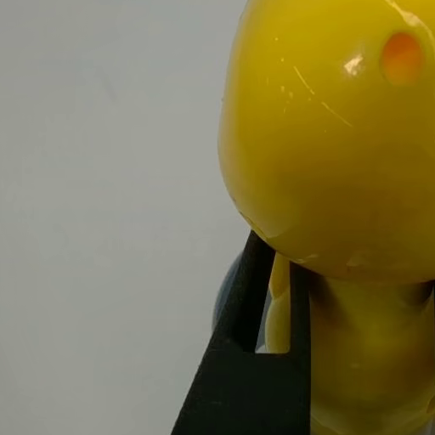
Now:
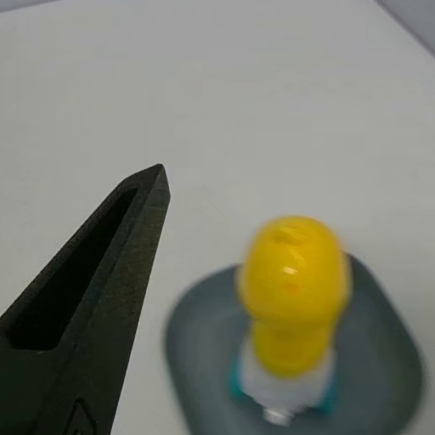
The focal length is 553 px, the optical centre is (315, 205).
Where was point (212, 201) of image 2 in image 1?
hidden
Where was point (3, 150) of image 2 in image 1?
[25, 35]
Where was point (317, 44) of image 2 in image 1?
out of view
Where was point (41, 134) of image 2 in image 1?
[72, 12]
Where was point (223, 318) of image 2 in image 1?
hidden
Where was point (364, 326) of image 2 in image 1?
out of view
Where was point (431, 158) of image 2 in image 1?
out of view
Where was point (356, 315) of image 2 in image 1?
out of view
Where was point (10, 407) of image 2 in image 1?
on the gripper
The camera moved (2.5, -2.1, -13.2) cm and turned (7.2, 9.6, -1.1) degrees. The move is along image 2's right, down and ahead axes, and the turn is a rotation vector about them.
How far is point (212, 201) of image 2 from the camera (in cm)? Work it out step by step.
Same point in image 1: hidden, so can't triangulate
Estimated depth: about 40.5 cm
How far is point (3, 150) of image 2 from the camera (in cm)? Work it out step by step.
Same point in image 1: (25, 35)
Lens distortion: small
Without the rotation = (25, 35) rotated by (-7.2, -9.6, 1.1) degrees = (-90, 88)
Parallax in x = -90 - 3 = -93 px
Pixels from centre = -90 - 315 = -405 px
Depth = (focal length * move right - pixels from centre * move ahead) / parallax = (553 * 2.5 - (-405) * (-13.2)) / (-93) = (1382.5 - 5346) / (-93) = -3963.5 / (-93) = 42.6 cm
